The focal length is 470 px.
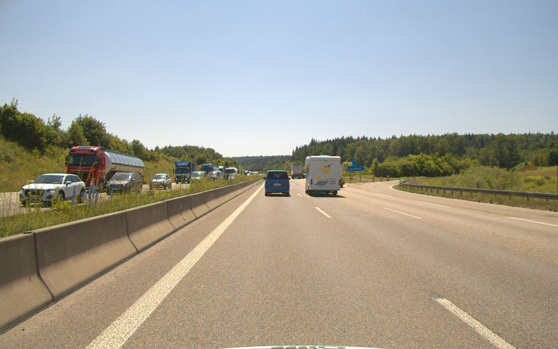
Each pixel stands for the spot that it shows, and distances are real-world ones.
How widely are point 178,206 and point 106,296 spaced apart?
7996mm

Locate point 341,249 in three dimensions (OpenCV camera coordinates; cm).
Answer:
(120, 155, 980)

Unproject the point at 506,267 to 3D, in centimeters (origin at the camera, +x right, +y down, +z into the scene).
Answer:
(382, 156, 806)

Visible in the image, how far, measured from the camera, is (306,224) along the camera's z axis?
14.7 meters

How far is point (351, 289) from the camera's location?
636 cm

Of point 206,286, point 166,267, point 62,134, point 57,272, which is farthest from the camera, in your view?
point 62,134

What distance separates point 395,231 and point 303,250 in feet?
14.5

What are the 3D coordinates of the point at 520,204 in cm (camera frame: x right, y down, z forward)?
(1365, 181, 2704)

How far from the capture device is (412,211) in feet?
67.1

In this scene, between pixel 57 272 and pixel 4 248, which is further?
pixel 57 272

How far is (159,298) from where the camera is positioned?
228 inches

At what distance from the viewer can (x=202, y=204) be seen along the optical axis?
18332 millimetres

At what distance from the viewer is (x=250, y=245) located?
10.4 metres

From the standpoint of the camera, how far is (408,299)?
5.92m

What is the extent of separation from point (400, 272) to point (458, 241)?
4.25 meters

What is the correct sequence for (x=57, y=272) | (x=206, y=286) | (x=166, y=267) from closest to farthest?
(x=57, y=272) → (x=206, y=286) → (x=166, y=267)

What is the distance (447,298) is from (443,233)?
7171 millimetres

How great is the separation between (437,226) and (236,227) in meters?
6.23

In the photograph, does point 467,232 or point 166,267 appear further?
point 467,232

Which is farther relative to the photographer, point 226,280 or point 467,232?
point 467,232

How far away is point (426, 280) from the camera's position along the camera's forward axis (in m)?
6.93

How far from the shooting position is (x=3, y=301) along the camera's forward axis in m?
4.71

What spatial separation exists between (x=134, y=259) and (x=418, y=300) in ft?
17.1
